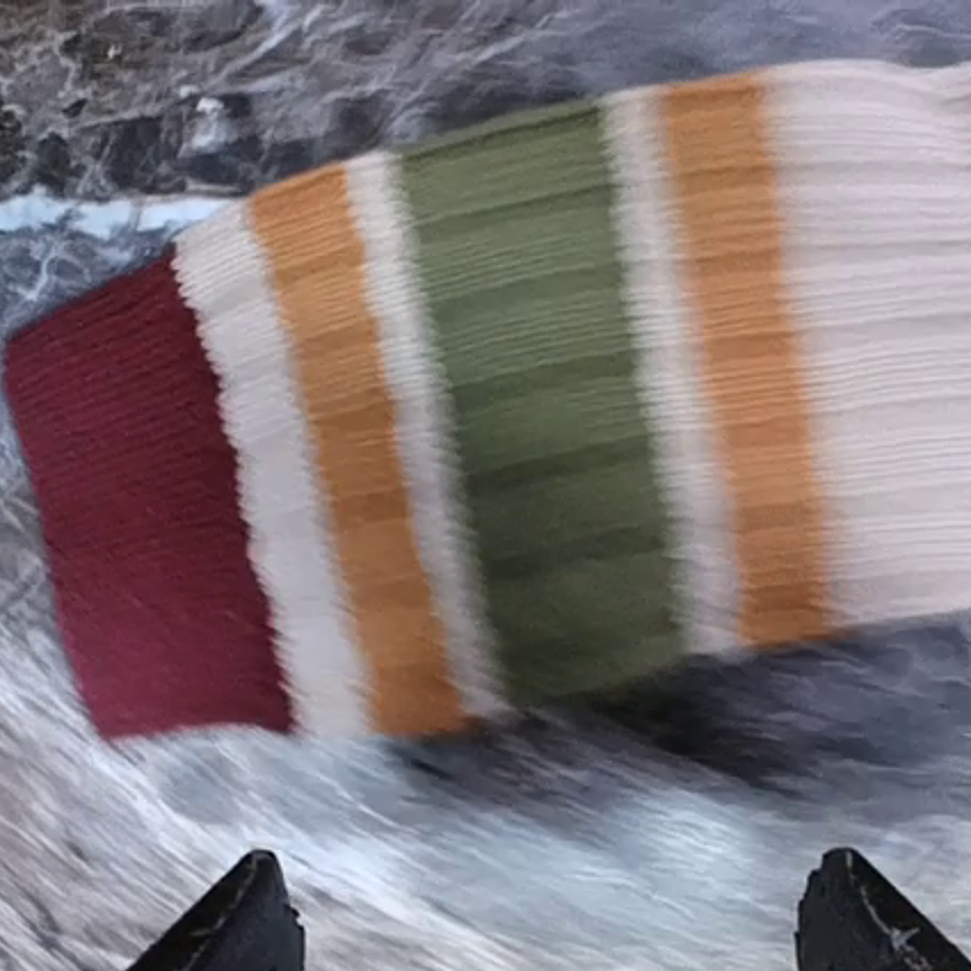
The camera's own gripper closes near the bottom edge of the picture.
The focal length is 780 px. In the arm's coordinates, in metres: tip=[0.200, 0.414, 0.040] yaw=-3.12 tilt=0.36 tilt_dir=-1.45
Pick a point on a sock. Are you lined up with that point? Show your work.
Sock: pixel (544, 405)
Where the gripper would land: (556, 844)
Offset right in the picture ≈ 0.000 m
Offset up in the picture ≈ 0.070 m
Picture right, in the arm's axes = (cos(yaw), sin(yaw)) = (cos(-3.12), sin(-3.12)) = (-1.000, -0.022)
Picture up, in the arm's axes = (-sin(yaw), cos(yaw)) = (0.022, -1.000)
Move = offset right × picture right + offset up × picture up = 0.000 × (-1.000, -0.022) + 0.070 × (0.022, -1.000) = (0.002, -0.070) m
New position = tip + move = (0.200, 0.414) + (0.002, -0.070) = (0.202, 0.344) m
Distance to move = √(0.002² + (-0.070)²) = 0.070 m
Lined up (within 0.02 m)? 0.070 ≥ 0.02, so no
